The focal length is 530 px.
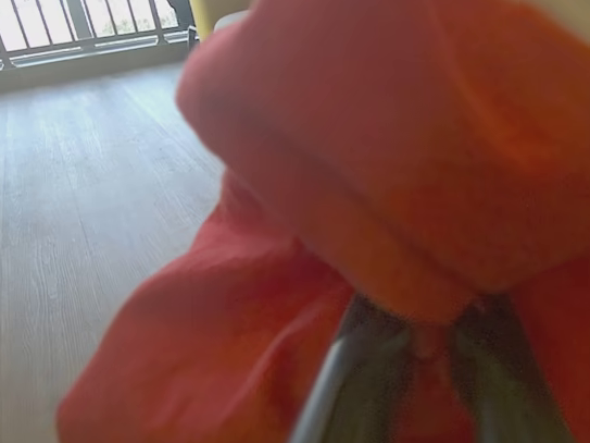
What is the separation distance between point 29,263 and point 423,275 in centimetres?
147.5

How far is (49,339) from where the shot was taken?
112.7 centimetres

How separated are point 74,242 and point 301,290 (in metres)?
1.474

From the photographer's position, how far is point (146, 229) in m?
1.470

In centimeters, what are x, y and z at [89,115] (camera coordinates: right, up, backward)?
(-86.4, 46.5, -260.1)

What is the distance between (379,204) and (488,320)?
0.026 metres

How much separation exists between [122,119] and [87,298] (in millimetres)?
1416

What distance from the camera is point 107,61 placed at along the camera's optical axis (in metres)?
3.451

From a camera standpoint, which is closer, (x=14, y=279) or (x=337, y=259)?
(x=337, y=259)

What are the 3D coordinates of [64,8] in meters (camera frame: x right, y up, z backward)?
(-1.334, 1.271, -3.524)

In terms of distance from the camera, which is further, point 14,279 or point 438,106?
point 14,279

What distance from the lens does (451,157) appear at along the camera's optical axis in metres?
0.071

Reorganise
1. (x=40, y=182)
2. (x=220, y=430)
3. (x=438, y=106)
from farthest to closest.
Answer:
(x=40, y=182)
(x=220, y=430)
(x=438, y=106)

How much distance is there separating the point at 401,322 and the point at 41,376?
41.97 inches

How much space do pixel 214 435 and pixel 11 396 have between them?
1032 millimetres

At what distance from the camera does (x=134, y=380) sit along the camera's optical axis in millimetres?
112

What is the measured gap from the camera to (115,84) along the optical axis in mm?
3146

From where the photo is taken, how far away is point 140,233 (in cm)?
145.3

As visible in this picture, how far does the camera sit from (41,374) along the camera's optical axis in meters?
1.039

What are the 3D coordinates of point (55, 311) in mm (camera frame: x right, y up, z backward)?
(-451, -172, -1213)

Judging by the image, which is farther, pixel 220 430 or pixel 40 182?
pixel 40 182

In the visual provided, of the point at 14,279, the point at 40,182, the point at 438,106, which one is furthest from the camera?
the point at 40,182

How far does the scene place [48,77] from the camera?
3.399m
